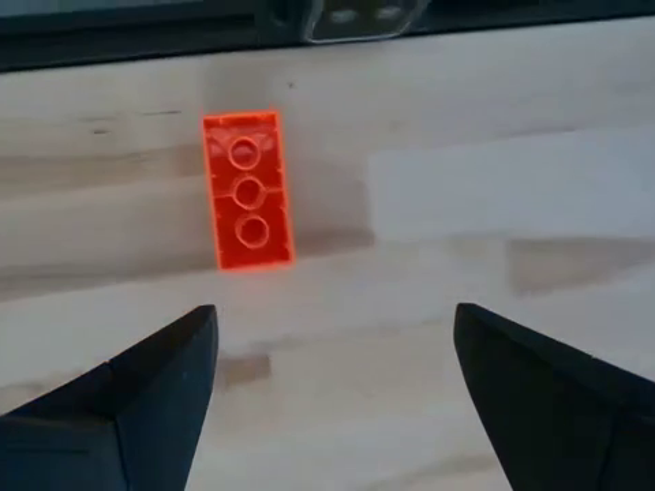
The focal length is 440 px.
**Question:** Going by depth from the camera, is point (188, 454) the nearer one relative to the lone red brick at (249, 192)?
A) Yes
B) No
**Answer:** A

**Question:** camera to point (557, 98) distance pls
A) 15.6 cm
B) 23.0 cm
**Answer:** B

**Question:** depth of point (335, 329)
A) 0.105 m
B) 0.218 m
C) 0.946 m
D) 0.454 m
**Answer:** B

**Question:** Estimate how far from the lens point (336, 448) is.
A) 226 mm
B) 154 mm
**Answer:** A

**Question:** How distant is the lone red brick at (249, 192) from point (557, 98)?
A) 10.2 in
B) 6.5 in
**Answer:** B

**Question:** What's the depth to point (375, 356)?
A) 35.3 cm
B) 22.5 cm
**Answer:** B

